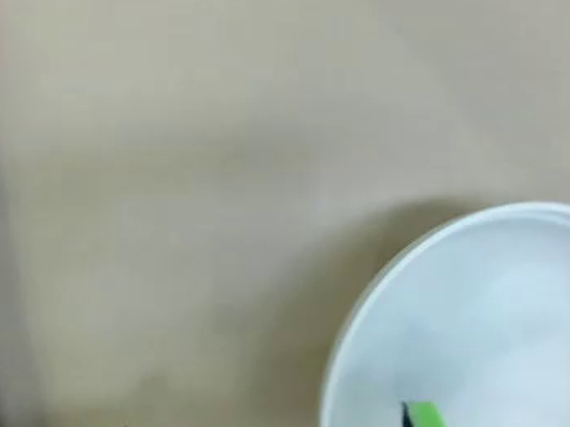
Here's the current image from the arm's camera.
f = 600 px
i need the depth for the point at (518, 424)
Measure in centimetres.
18.0 cm
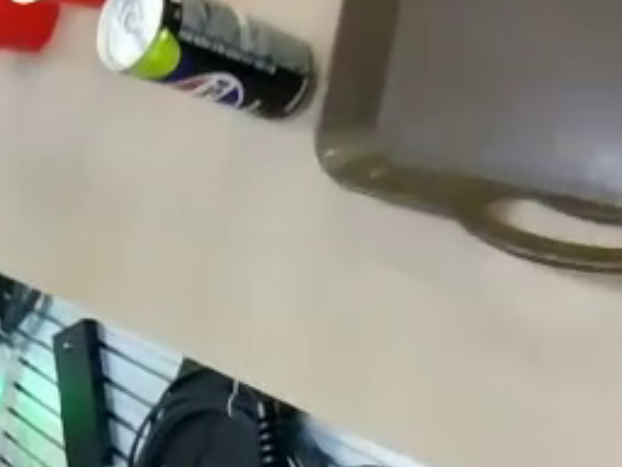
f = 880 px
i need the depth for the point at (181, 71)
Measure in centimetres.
43.9 cm
